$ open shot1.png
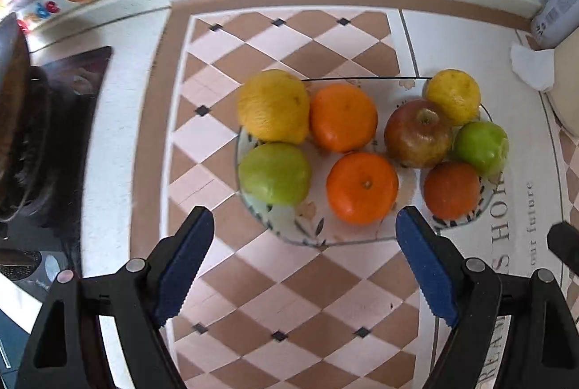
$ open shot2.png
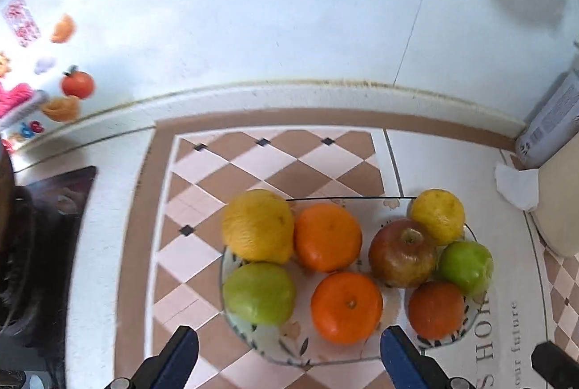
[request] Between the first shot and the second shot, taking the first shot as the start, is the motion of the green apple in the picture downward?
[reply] yes
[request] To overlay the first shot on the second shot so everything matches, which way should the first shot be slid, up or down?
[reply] down
